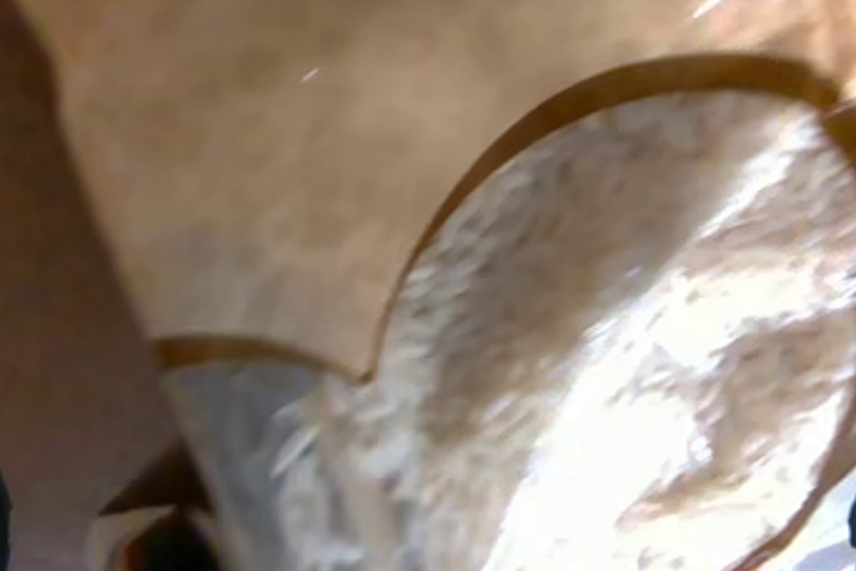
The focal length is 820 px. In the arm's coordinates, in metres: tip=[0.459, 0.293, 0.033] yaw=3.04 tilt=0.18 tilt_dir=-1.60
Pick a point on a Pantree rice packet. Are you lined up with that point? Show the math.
Pantree rice packet: pixel (509, 334)
Where the gripper would land: (453, 441)
Offset right in the image ≈ 0.008 m
Offset up in the image ≈ 0.015 m
Image right, in the arm's axes = (cos(yaw), sin(yaw)) = (cos(3.04), sin(3.04)) = (-0.995, 0.101)
Image up, in the arm's axes = (-sin(yaw), cos(yaw)) = (-0.101, -0.995)
Move = offset right × image right + offset up × image up = 0.008 × (-0.995, 0.101) + 0.015 × (-0.101, -0.995) = (-0.009, -0.014) m
New position = tip + move = (0.459, 0.293) + (-0.009, -0.014) = (0.450, 0.279) m
Distance to move = √((-0.009)² + (-0.014)²) = 0.017 m
Lined up (within 0.02 m)? 0.017 < 0.02, so yes
